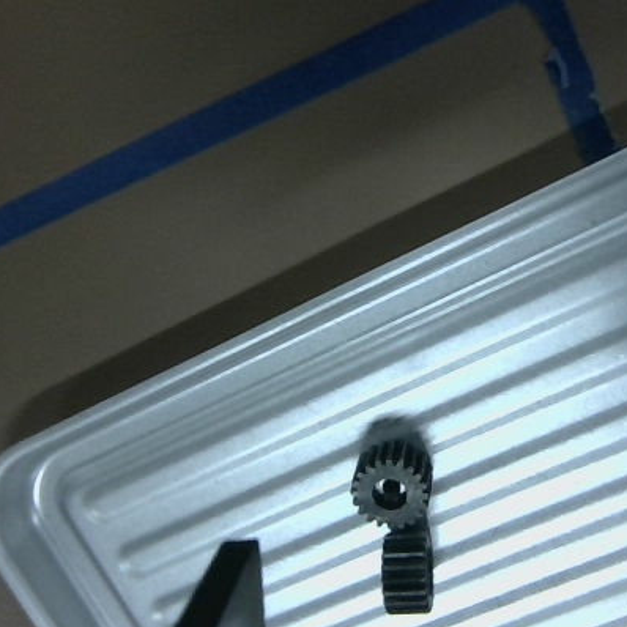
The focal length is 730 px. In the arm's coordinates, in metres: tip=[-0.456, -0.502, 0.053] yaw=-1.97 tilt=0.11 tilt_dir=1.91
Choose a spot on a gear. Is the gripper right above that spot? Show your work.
Gear: pixel (393, 482)
Where the gripper would land: (480, 467)
Gap right in the picture: about -0.024 m
Gap up in the picture: about -0.002 m
Picture right, in the arm's axes = (cos(yaw), sin(yaw)) = (cos(-1.97), sin(-1.97)) = (-0.389, -0.921)
Picture up, in the arm's axes = (-sin(yaw), cos(yaw)) = (0.921, -0.389)
Move = gap right * picture right + gap up * picture up = -0.024 * (-0.389, -0.921) + (-0.002) * (0.921, -0.389) = (0.007, 0.023) m
Target = tip + move = (-0.456, -0.502) + (0.007, 0.023) = (-0.449, -0.479) m
Length of the move = sqrt(0.007^2 + 0.023^2) = 0.024 m
Lined up (within 0.02 m)? 0.024 >= 0.02, so no
